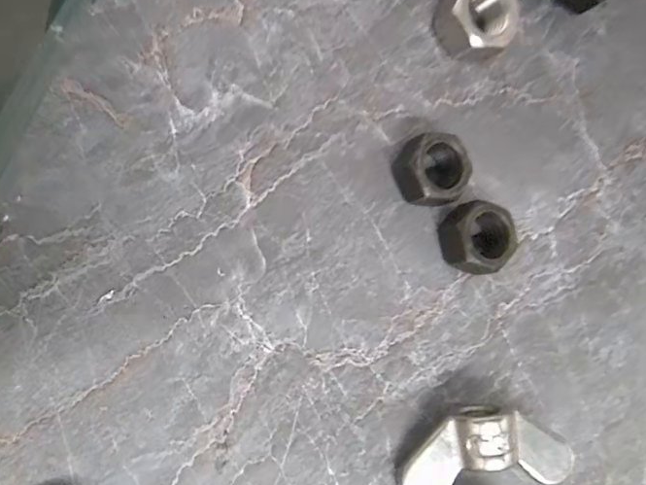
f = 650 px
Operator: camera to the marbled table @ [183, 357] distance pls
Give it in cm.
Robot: Maybe 19.6 centimetres.
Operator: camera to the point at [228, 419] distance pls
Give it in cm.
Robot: Maybe 20.0 centimetres.
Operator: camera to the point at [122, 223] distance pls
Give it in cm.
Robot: Maybe 19.1 centimetres.
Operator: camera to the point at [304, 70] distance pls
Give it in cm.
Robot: Maybe 22.7 centimetres.
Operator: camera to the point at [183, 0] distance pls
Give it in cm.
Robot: Maybe 21.0 centimetres.
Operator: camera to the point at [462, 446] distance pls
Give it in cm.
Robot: Maybe 22.5 centimetres.
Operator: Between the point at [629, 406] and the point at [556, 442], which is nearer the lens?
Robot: the point at [556, 442]
